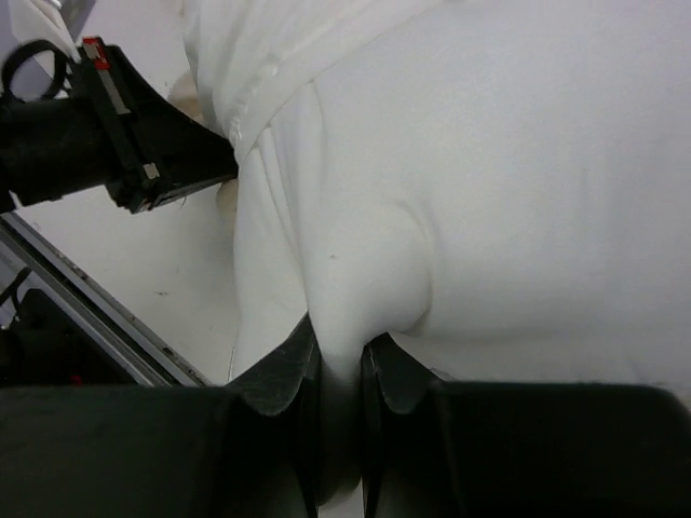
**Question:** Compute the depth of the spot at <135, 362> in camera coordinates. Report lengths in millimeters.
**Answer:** 424 mm

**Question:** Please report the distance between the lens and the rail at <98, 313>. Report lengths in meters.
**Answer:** 0.456 m

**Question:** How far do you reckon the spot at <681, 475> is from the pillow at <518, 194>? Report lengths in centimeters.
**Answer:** 14.0 cm

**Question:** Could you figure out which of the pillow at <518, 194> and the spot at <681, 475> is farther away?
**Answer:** the pillow at <518, 194>

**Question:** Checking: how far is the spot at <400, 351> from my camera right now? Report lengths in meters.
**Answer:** 0.100 m

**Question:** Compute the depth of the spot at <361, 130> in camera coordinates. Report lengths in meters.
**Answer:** 0.160 m

